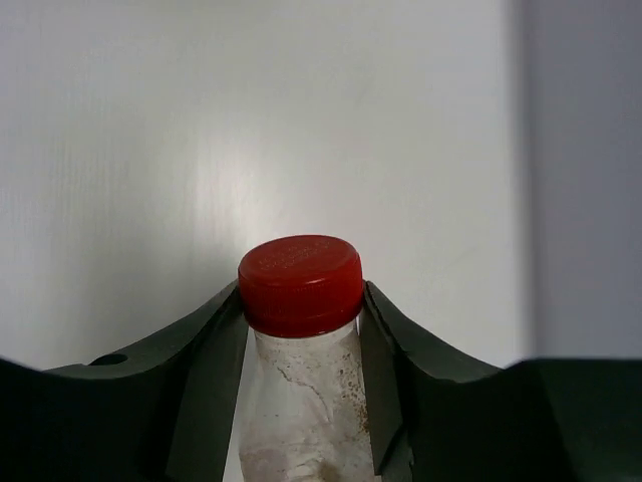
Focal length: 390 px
### How far away from the viewer does the red-capped bottle @ <301, 397> sit?
(A) 1.3 centimeters
(B) 2.8 centimeters
(C) 12.4 centimeters
(D) 5.9 centimeters
(C)

### I'd like the distance from the camera to the spot at pixel <300, 464>.
(A) 12.5 centimeters
(B) 8.9 centimeters
(A)

### depth of the spot at pixel <528, 247>
(A) 38.8 centimeters
(B) 25.5 centimeters
(A)

### How much distance separates the camera from the spot at pixel <596, 56>?
(A) 16.4 centimeters
(B) 31.5 centimeters
(B)

### What distance is the spot at pixel <149, 259> from the camera at?
(A) 12.0 centimeters
(B) 18.3 centimeters
(C) 28.0 centimeters
(D) 7.8 centimeters
(C)

### Tell me how far into the scene the spot at pixel <48, 280> sits, measured from the camera.
(A) 25.9 centimeters
(B) 13.6 centimeters
(A)

### Say how far the spot at pixel <149, 259> is from the red-capped bottle @ <301, 397>.
(A) 19.8 centimeters
(B) 11.5 centimeters
(C) 34.0 centimeters
(A)

